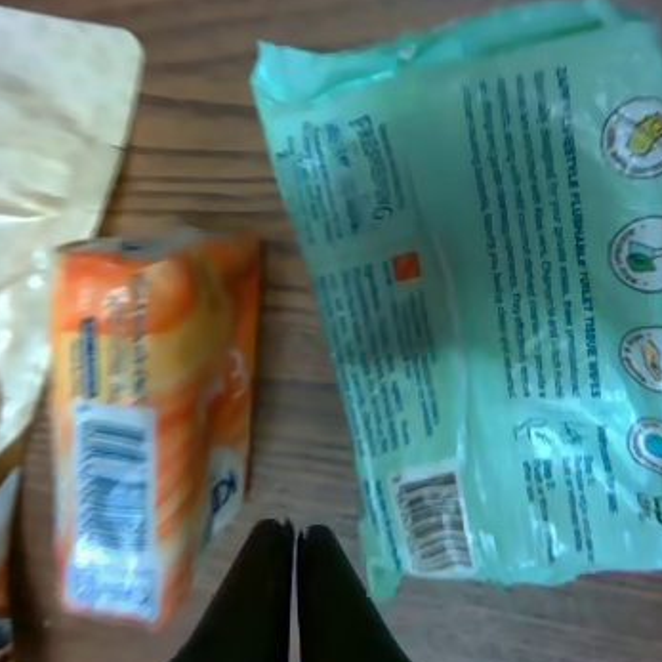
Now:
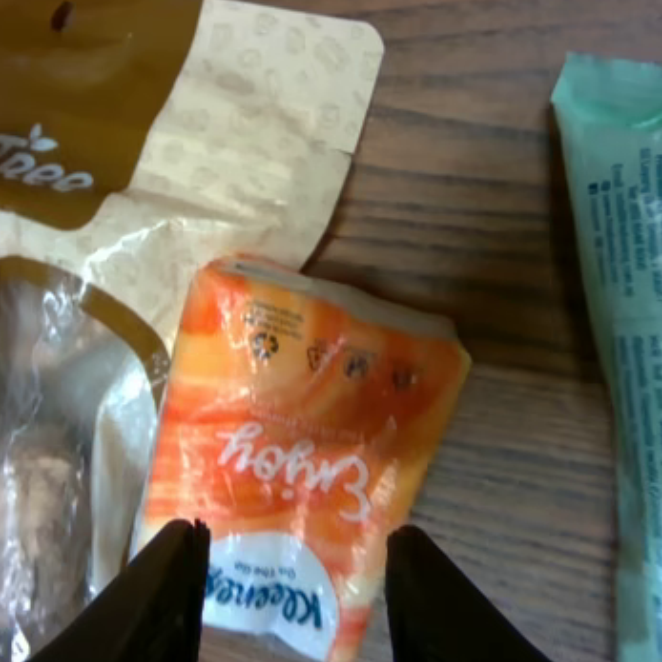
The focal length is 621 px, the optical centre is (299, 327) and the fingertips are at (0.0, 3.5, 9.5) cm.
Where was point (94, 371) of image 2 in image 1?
out of view
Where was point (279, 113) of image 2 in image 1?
[56, 113]
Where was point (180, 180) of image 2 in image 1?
out of view
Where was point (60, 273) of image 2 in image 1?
out of view
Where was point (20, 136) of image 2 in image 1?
out of view
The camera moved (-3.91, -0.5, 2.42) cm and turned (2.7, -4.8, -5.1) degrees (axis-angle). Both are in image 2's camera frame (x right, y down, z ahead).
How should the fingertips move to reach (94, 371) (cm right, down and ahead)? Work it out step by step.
In image 1: out of view, so can't triangulate
Estimated depth ≈ 13.8 cm
Right of the camera = (x - centre x) * depth / focal length = (94 - 299) * 13.8 / 621 = -4.6 cm
Down from the camera = (y - centre y) * depth / focal length = (371 - 327) * 13.8 / 621 = 1.0 cm
Offset = (right, down, depth) - fingertips = (-4.6, 1.0, 13.8) - (0.0, 3.5, 9.5) = (-4.6, -2.5, 4.3) cm
Between the fingers? no
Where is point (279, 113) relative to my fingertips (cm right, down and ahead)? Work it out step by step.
In image 1: (56, 113)
Lens distortion: small
Corrected for the turn = (56, 113) rotated by (-2.7, 4.8, 5.1) degrees = (135, 133)
Disparity in x = 135 - 279 = -144 px
Pixels from centre = 135 - 299 = -164 px
Depth = (focal length * move right - pixels from centre * move ahead) / disparity = (621 * (-3.91) - (-164) * 2.42) / (-144) = (-2428.11 - (-396.88)) / (-144) = -2031.23 / (-144) = 14.1 cm
Right of the camera = (x - centre x) * depth / focal length = (279 - 299) * 14.1 / 621 = -0.5 cm
Down from the camera = (y - centre y) * depth / focal length = (113 - 327) * 14.1 / 621 = -4.9 cm
Offset = (right, down, depth) - fingertips = (-0.5, -4.9, 14.1) - (0.0, 3.5, 9.5) = (-0.5, -8.4, 4.6) cm
Between the fingers? no
